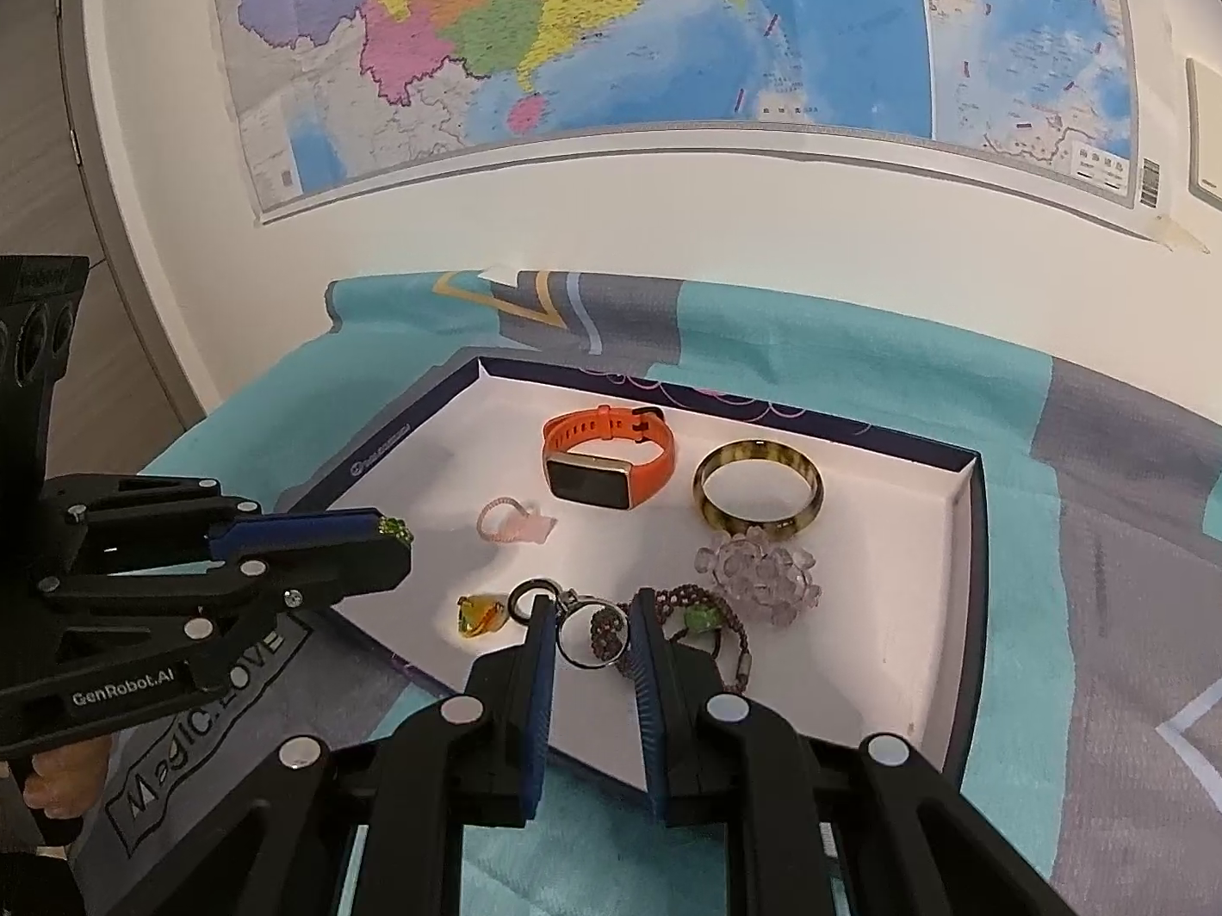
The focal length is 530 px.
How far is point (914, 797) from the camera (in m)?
0.053
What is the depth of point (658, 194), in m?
0.320
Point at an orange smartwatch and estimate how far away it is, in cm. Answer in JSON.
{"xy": [617, 485], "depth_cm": 23.9}
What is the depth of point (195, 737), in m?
0.174
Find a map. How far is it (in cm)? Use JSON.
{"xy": [406, 41], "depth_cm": 31.5}
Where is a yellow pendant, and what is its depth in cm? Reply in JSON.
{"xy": [479, 613], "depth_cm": 20.3}
